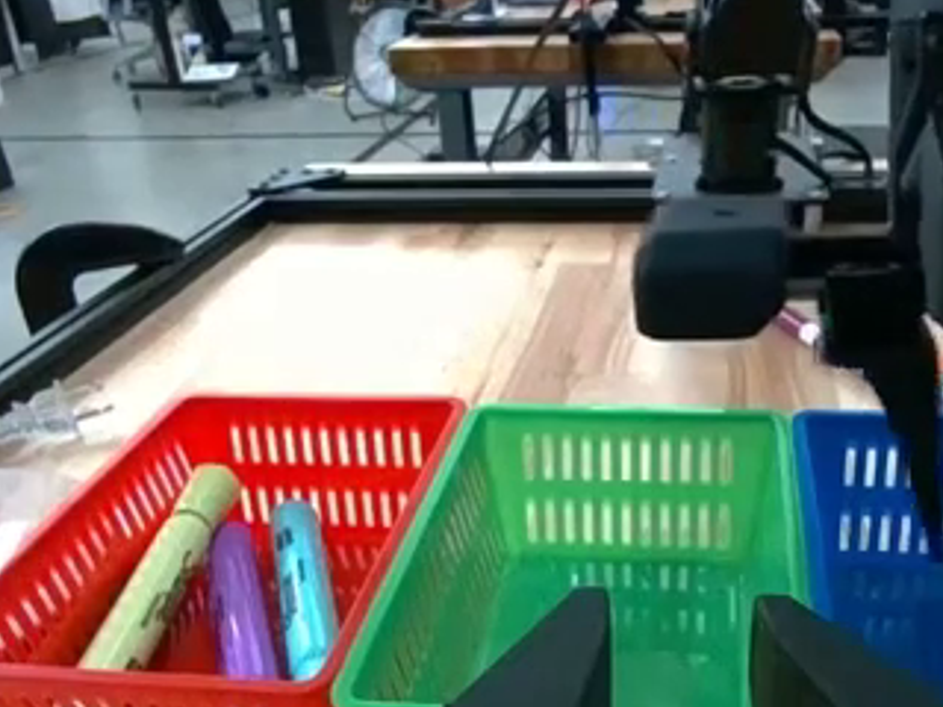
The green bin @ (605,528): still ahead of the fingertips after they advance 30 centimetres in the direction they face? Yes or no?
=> no
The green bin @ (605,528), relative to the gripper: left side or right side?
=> left
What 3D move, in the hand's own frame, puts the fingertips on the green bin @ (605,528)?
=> left by 1.3 centimetres / down by 8.6 centimetres / forward by 23.4 centimetres
